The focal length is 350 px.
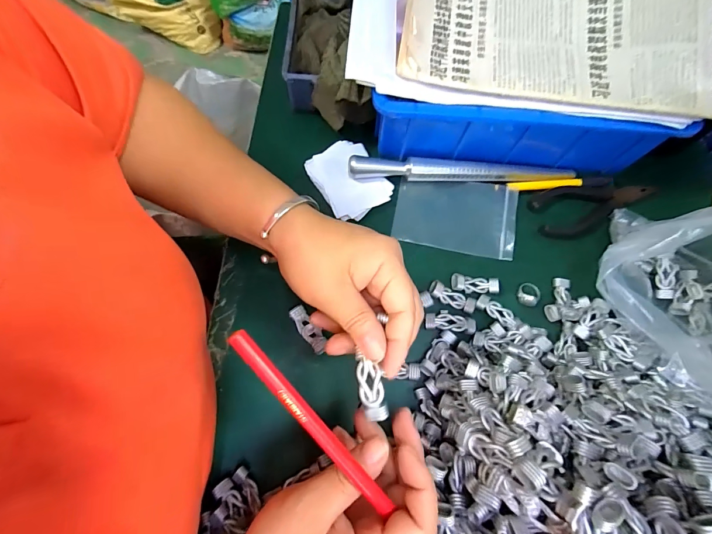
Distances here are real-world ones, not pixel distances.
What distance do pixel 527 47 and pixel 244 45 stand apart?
129.2 centimetres

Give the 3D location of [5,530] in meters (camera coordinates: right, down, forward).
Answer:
(-0.133, 0.100, 0.134)

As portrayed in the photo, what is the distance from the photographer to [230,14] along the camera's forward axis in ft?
3.87

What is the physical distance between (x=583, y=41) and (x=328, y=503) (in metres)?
0.41

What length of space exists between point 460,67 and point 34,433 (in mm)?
363

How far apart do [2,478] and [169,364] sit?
79 mm

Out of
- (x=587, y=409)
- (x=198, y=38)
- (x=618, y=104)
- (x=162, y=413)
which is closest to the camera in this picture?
(x=162, y=413)

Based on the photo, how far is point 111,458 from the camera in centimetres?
17.4

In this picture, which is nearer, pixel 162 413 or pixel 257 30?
pixel 162 413

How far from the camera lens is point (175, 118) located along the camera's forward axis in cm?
25.0

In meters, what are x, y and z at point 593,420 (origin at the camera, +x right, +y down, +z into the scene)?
(0.158, 0.103, 0.237)

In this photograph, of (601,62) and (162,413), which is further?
(601,62)

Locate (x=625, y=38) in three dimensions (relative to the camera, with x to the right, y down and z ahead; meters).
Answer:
(0.233, -0.198, 0.307)

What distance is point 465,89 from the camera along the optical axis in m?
0.30

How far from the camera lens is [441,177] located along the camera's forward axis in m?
0.36

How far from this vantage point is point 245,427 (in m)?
0.30

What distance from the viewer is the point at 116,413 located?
178mm

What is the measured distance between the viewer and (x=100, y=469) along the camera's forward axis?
169mm

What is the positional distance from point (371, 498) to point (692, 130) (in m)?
0.39

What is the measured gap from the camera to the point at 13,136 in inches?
5.58

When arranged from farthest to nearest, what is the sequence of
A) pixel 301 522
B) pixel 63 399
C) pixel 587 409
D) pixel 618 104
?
pixel 618 104 > pixel 587 409 > pixel 301 522 > pixel 63 399

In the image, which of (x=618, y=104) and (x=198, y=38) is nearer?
(x=618, y=104)

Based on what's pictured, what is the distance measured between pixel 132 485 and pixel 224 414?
119 millimetres
